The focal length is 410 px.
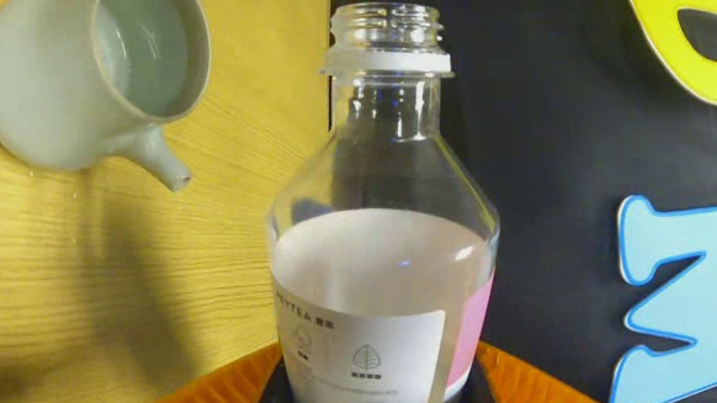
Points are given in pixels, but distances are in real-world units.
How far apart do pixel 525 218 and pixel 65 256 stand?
39.2 cm

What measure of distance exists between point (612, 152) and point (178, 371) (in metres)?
0.463

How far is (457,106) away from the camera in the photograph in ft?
1.346

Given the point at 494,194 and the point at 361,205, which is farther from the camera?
the point at 494,194

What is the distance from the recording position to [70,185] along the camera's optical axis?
0.155 meters

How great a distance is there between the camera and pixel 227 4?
0.932 feet

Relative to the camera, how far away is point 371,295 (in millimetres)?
75

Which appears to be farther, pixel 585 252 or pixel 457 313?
pixel 585 252

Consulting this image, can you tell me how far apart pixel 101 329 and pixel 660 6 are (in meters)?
0.682

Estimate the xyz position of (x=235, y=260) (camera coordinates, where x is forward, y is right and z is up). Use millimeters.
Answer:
(297, -98, -54)

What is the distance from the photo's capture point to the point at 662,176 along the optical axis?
34.3cm

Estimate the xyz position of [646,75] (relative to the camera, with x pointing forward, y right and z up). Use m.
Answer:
(0.354, 0.351, 0.169)

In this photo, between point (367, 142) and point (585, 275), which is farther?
point (585, 275)

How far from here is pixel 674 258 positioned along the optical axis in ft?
1.081

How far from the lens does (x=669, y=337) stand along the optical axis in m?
0.320

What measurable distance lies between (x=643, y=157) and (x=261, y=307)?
435mm

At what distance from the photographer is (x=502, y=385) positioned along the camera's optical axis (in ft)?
0.333
